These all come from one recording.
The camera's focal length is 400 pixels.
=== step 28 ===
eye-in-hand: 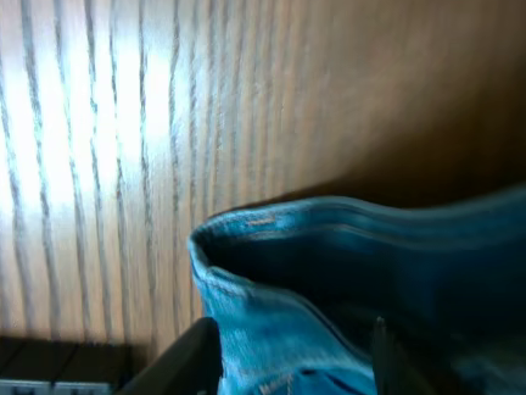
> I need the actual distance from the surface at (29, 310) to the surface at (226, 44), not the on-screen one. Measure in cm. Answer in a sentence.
The surface at (226, 44) lies at a distance from the surface at (29, 310) of about 12.0cm.
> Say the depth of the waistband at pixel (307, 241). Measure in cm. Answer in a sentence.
From where the picture was taken, the waistband at pixel (307, 241) is about 12.6cm away.
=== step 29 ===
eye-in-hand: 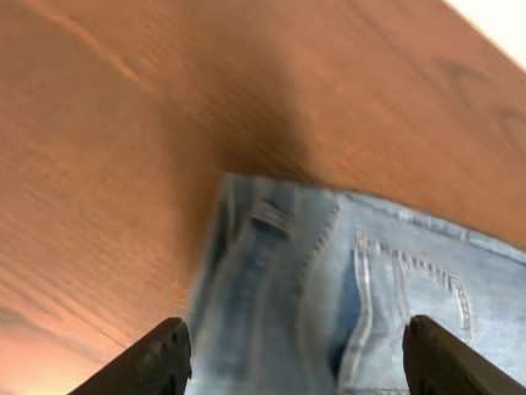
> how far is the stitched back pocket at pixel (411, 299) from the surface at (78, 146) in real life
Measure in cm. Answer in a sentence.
A straight line from the surface at (78, 146) to the stitched back pocket at pixel (411, 299) would be 31.4cm long.
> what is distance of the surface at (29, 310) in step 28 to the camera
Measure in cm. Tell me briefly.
The depth of the surface at (29, 310) in step 28 is 15.3cm.
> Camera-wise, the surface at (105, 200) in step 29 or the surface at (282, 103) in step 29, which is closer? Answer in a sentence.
Comparing the surface at (105, 200) in step 29 and the surface at (282, 103) in step 29, the smaller distance from the camera belongs to the surface at (105, 200) in step 29.
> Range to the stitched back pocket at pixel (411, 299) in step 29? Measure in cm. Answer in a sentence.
The camera is separated from the stitched back pocket at pixel (411, 299) in step 29 by 36.3cm.
